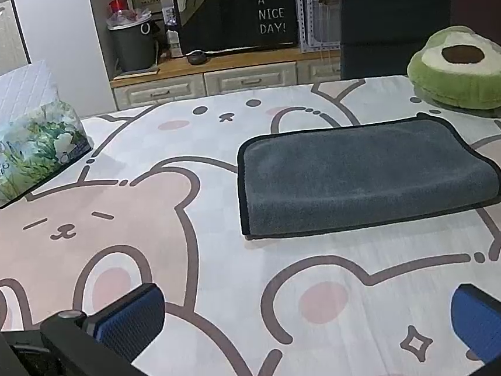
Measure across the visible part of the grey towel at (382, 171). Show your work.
Actual size ≈ 30.0 cm
Endpoints: (238, 192), (487, 157)
Apparent size = √((487 - 238)² + (192 - 157)²) = 251 px
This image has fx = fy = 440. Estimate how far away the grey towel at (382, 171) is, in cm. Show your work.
Distance = focal length · actual size / apparent size = 440 · 30.0 / 251 = 52.6 cm
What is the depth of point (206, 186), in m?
0.53
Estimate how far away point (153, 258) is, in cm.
43.5
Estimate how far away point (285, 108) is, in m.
0.67
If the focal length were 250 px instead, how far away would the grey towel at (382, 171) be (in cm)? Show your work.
Distance = focal length · actual size / apparent size = 250 · 30.0 / 251 = 29.9 cm
